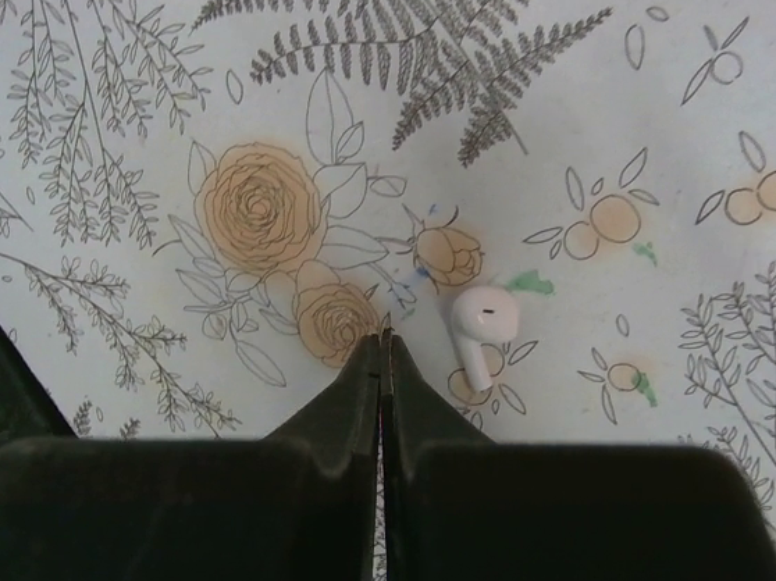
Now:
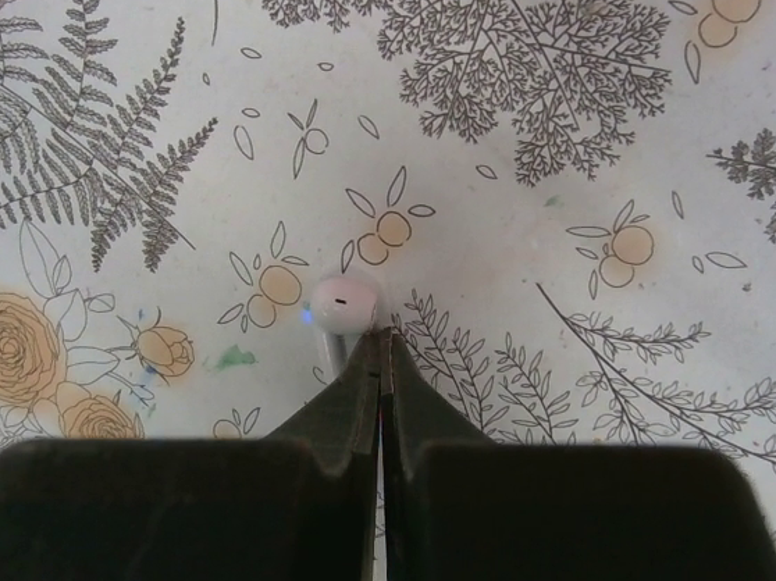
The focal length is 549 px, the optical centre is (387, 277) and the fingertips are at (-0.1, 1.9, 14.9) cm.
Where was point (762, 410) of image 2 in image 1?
out of view
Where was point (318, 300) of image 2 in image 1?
[654, 245]
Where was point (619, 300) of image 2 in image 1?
out of view
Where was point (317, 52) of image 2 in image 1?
out of view
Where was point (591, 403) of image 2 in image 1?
out of view
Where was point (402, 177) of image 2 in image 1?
out of view
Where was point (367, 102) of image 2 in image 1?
out of view
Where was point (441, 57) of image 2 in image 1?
out of view
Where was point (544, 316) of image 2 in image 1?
out of view
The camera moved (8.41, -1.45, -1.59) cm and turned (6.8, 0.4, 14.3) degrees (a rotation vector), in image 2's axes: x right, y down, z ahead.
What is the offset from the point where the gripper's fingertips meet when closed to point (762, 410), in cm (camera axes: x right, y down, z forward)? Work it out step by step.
In image 1: out of view, so can't triangulate
Estimated depth ~ 13.7 cm
Right of the camera ~ 9.5 cm
Down from the camera ~ 3.4 cm
From the fingertips = (right, down, depth) - fingertips = (9.5, 3.4, 13.7) - (-0.1, 1.9, 14.9) = (9.6, 1.5, -1.2) cm
Would the fingertips close on that exact spot? no
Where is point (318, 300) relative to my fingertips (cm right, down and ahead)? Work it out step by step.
In image 1: (654, 245)
Lens distortion: small
With the camera's turn undone = (654, 245) rotated by (-6.8, -0.4, -14.3) degrees = (640, 246)
Disparity in x = 640 - 318 = 322 px
Pixels from centre = 640 - 387 = 253 px
Depth = (focal length * move right - pixels from centre * move ahead) / disparity = (549 * 8.41 - 253 * (-1.59)) / 322 = (4617.09 - (-402.27)) / 322 = 5019.36 / 322 = 15.6 cm
Right of the camera = (x - centre x) * depth / focal length = (318 - 387) * 15.6 / 549 = -2.0 cm
Down from the camera = (y - centre y) * depth / focal length = (300 - 277) * 15.6 / 549 = 0.7 cm
From the fingertips = (right, down, depth) - fingertips = (-2.0, 0.7, 15.6) - (-0.1, 1.9, 14.9) = (-1.9, -1.2, 0.7) cm
Would the fingertips close on that exact spot? maybe
